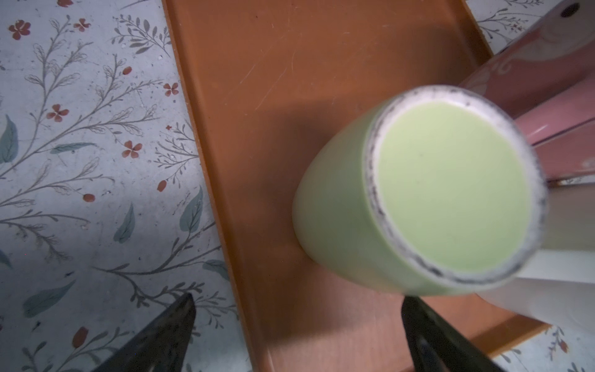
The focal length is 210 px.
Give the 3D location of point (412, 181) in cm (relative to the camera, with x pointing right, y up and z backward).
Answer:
(3.8, 0.2, -6.9)

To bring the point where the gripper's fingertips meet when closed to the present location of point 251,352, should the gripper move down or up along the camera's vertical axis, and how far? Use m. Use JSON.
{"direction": "down", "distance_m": 0.045}

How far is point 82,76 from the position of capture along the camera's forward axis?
16.6cm

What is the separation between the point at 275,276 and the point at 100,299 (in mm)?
116

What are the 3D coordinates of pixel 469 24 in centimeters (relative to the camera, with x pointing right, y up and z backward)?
(16.6, 14.6, -20.1)

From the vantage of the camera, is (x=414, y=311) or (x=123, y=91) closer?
(x=414, y=311)

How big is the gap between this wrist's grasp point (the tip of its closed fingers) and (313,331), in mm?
66

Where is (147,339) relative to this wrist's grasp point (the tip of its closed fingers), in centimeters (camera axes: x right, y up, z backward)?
(-4.8, 0.5, 2.7)

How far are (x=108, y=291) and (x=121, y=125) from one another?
0.113m

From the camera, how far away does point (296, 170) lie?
164 mm

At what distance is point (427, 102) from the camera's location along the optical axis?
73 millimetres

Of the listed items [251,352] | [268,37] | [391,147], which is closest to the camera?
[391,147]

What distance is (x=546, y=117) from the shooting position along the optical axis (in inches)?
3.62

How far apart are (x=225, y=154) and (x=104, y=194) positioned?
0.089 meters

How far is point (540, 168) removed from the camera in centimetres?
7.4

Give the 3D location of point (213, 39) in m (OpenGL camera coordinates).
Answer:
(-0.073, 0.118, -0.179)

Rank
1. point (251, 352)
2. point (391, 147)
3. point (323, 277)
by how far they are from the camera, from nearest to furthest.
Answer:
point (391, 147) < point (251, 352) < point (323, 277)

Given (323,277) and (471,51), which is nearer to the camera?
(323,277)

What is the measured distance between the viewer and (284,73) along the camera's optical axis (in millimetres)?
179

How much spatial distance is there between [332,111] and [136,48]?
0.173m

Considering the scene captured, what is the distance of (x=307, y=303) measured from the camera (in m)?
0.146

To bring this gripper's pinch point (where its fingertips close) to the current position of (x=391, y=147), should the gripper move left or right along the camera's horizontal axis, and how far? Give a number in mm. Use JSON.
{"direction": "right", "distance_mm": 32}

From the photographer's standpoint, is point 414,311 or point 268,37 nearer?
point 414,311

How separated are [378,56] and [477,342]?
8.97 inches

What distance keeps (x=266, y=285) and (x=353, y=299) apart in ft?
0.205

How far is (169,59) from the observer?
0.176 metres

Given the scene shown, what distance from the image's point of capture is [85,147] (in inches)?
6.14
